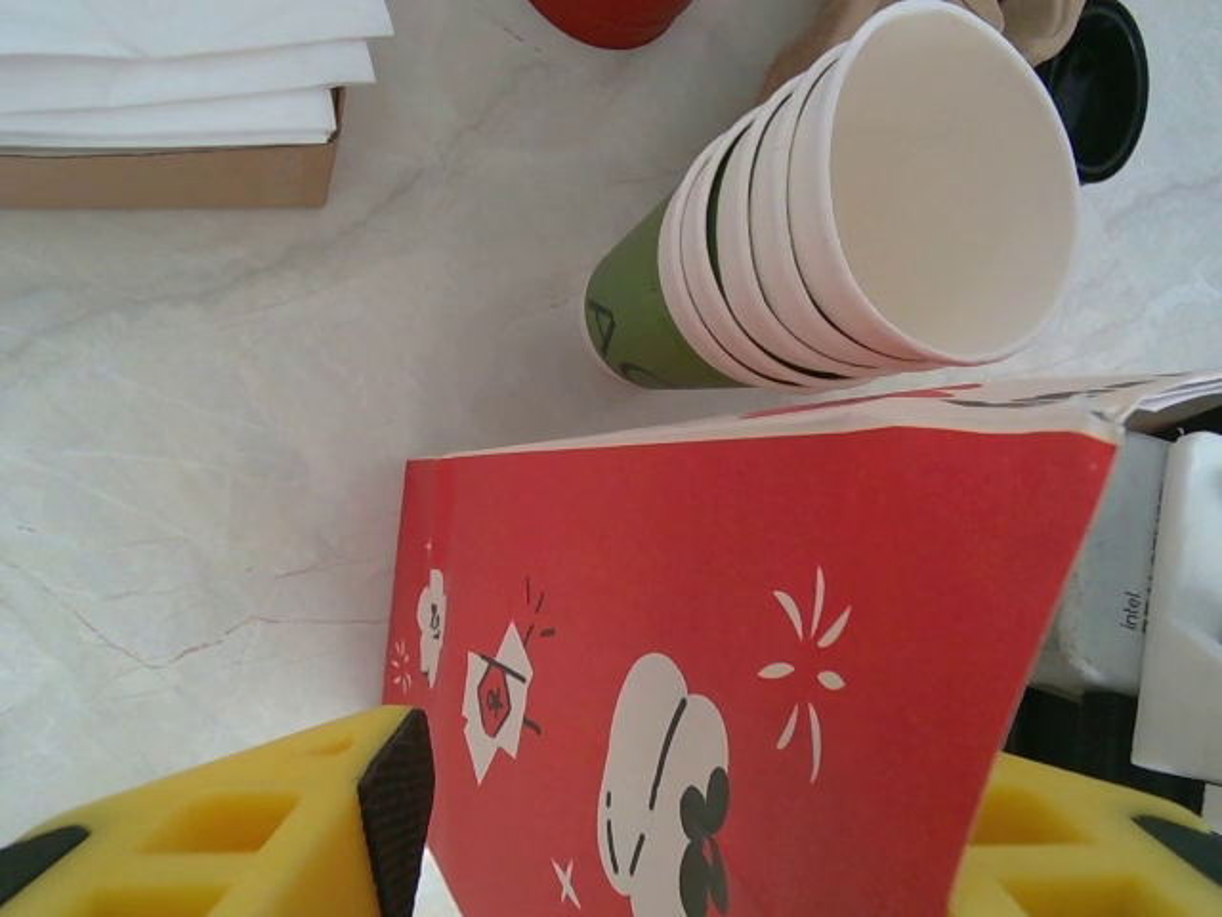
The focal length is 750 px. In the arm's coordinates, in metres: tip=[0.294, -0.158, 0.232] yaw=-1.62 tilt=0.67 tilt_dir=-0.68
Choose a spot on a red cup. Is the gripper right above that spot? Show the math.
Red cup: at (613, 33)
Spot straight below the gripper: (366, 588)
Error right in the picture ≈ 0.097 m
Error up in the picture ≈ 0.236 m
Picture right, in the arm's axes = (cos(yaw), sin(yaw)) = (cos(-1.62), sin(-1.62)) = (-0.049, -0.999)
Picture up, in the arm's axes = (-sin(yaw), cos(yaw)) = (0.999, -0.049)
Move = error right × picture right + error up × picture up = 0.097 × (-0.049, -0.999) + 0.236 × (0.999, -0.049) = (0.231, -0.108) m
Target = tip + move = (0.294, -0.158) + (0.231, -0.108) = (0.525, -0.266) m
Distance to move = √(0.231² + (-0.108)²) = 0.255 m
Lined up (within 0.02 m)? 0.255 ≥ 0.02, so no
